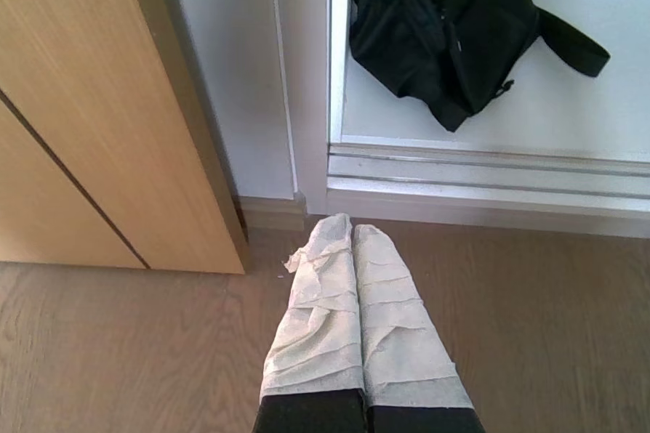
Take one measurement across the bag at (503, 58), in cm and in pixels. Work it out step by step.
Actual span ≈ 42.5 cm
Endpoints: (355, 58), (608, 58)
Apparent span = 608 - 355 = 253 px
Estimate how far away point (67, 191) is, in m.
0.528
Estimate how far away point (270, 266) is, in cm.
75.3
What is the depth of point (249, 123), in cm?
57.3
